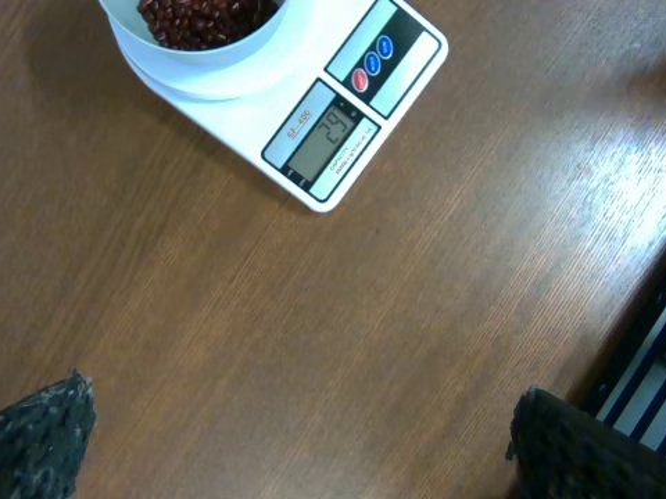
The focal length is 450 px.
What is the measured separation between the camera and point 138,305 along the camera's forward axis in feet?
1.04

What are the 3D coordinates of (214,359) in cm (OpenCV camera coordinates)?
(-8.6, 7.9, 32.0)

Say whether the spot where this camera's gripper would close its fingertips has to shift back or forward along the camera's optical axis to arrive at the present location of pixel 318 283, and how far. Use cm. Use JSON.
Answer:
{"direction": "forward", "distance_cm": 23.0}

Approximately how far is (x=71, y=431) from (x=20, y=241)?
295 millimetres

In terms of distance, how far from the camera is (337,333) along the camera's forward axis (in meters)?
0.33

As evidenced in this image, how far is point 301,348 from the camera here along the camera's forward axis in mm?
323

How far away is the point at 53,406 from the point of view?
0.08 m

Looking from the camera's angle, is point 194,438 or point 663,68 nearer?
point 194,438

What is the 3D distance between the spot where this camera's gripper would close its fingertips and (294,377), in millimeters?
236

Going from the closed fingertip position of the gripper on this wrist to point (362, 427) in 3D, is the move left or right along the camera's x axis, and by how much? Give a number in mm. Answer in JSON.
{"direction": "right", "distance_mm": 27}

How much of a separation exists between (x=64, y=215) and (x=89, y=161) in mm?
44

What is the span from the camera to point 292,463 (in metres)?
0.32

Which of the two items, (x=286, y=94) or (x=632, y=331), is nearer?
(x=286, y=94)

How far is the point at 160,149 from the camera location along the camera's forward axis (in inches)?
12.71

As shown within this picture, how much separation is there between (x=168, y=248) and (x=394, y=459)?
0.22 metres

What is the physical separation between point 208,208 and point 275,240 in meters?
0.05

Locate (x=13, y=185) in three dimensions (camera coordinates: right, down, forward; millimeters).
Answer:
(-235, -47, 317)

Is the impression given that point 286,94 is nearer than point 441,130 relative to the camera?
Yes

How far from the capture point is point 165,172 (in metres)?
0.32

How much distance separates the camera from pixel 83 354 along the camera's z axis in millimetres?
316

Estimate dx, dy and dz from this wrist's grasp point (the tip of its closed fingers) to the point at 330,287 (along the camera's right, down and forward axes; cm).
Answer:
(0.4, -0.6, 23.1)

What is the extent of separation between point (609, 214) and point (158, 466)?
1.231 feet

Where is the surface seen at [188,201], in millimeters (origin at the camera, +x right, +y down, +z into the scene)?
(-105, -35, 322)

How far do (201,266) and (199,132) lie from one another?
98 mm

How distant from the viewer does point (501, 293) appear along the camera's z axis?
332 millimetres
